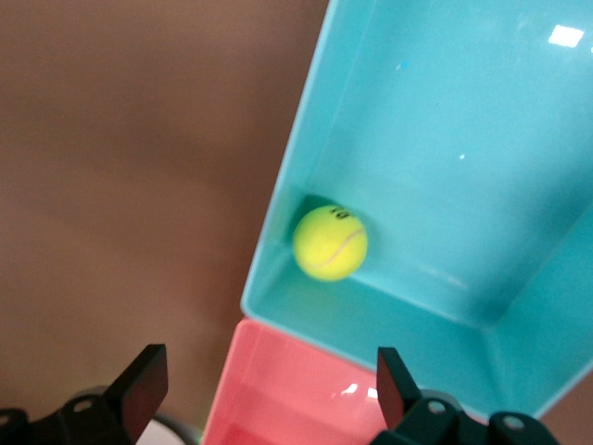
What's the depth to the spot at pixel (x=129, y=147)?
[A] 0.374 metres
[B] 0.176 metres
[A]
From where this photo was taken, how far away is the spot at pixel (x=61, y=297)?
[A] 0.199 metres
[B] 0.319 metres
[C] 0.512 metres
[C]
camera to the spot at pixel (x=196, y=325) distance pls
[A] 0.952 metres
[B] 0.461 metres
[B]
Estimate depth: the spot at pixel (x=141, y=201).
[A] 0.720 metres
[B] 0.400 metres
[C] 1.295 metres
[B]
Let me check the distance from the spot at pixel (x=196, y=325) to the spot at pixel (x=61, y=297).
[A] 0.218 metres
[B] 0.461 metres
[A]
Please estimate how far the spot at pixel (x=129, y=147) lies from the spot at pixel (x=464, y=363).
[A] 0.390 metres
[B] 0.668 metres
[C] 1.144 metres
[D] 0.227 metres
[A]
How far does the spot at pixel (x=458, y=292) lie from the point of view of this shot?
[A] 0.639 metres
[B] 0.346 metres
[B]
